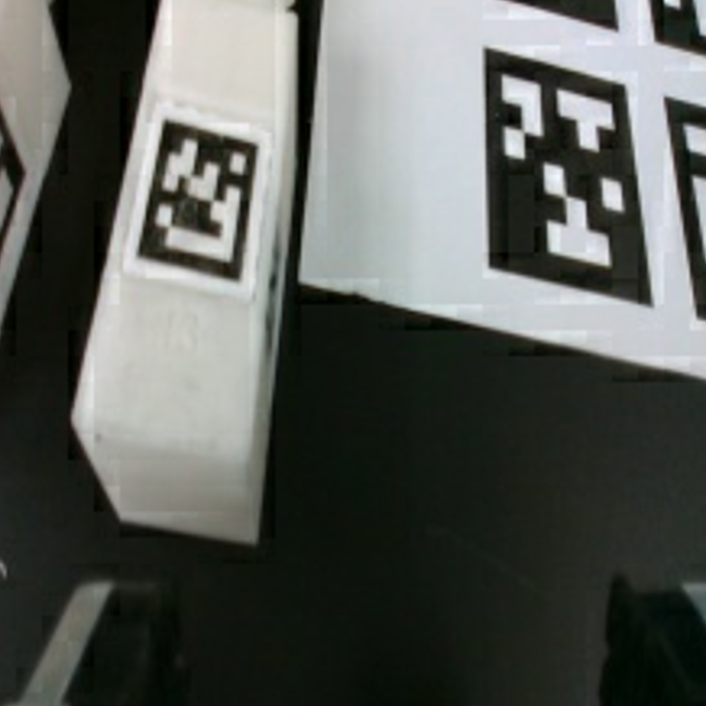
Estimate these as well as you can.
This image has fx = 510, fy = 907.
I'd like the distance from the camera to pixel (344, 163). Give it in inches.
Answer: roughly 5.9 inches
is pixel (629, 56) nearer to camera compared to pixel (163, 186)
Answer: no
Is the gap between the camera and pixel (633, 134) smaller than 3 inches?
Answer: no
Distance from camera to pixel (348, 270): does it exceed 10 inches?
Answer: no
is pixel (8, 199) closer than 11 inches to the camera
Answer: yes
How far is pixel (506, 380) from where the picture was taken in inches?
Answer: roughly 5.3 inches
